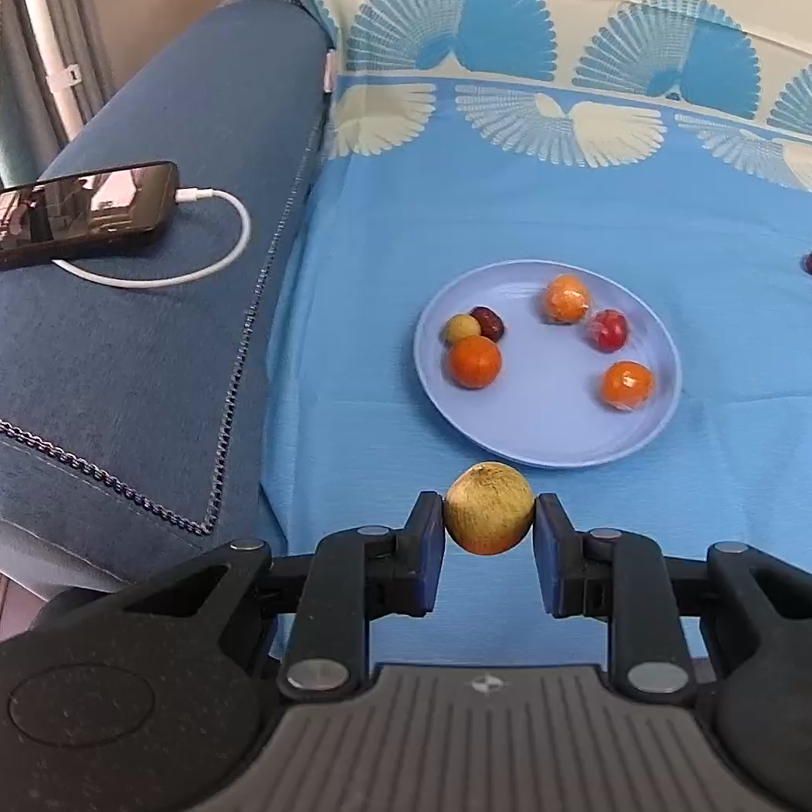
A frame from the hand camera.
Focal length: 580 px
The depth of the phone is 27.3 centimetres.
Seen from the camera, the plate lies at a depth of 41.7 centimetres.
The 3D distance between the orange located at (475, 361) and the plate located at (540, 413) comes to 6.0 centimetres.
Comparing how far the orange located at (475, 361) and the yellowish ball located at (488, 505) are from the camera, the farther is the orange.
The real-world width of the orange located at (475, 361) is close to 3.8 centimetres.
